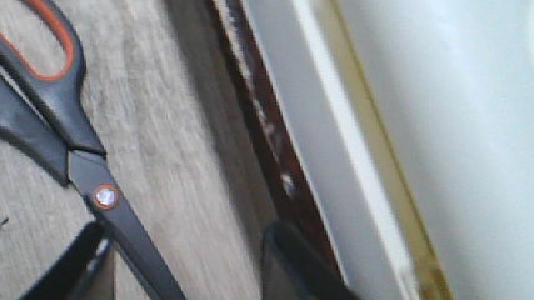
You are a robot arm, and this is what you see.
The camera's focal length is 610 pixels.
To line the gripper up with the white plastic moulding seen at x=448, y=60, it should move 3 inches to the right and 1 inch up.
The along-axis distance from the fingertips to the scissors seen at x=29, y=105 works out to 6 inches.
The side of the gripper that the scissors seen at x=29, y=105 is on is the left.
